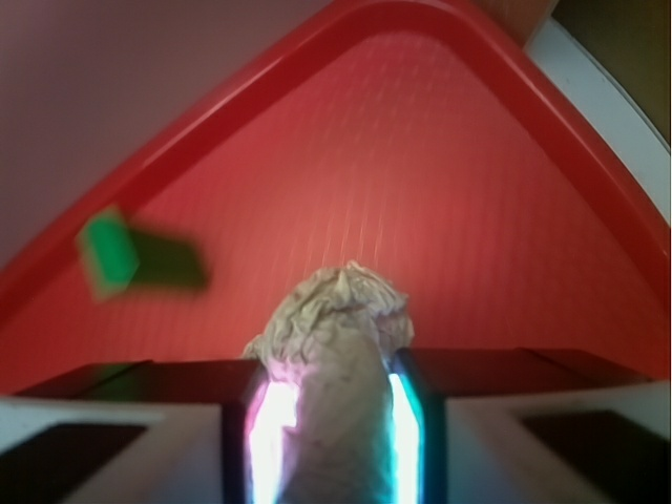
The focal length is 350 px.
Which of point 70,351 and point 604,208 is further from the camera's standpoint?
point 70,351

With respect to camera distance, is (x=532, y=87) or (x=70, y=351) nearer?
(x=532, y=87)

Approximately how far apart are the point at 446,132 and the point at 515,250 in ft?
0.252

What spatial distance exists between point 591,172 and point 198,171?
0.227 m

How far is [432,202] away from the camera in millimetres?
196

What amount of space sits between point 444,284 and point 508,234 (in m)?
0.045

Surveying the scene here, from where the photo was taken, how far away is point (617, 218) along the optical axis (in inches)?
6.85

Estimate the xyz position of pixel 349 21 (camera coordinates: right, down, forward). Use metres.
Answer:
(0.018, -0.139, 0.197)

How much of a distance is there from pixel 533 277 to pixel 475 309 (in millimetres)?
37

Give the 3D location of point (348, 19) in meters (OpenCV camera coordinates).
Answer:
(0.017, -0.140, 0.196)

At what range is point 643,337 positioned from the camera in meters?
0.174

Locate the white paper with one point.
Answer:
(333, 336)

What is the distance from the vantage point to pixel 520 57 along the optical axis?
177 millimetres

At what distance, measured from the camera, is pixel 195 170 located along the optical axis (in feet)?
0.721

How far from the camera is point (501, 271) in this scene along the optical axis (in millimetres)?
189

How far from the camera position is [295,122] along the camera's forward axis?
0.211 meters

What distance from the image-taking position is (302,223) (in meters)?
0.207
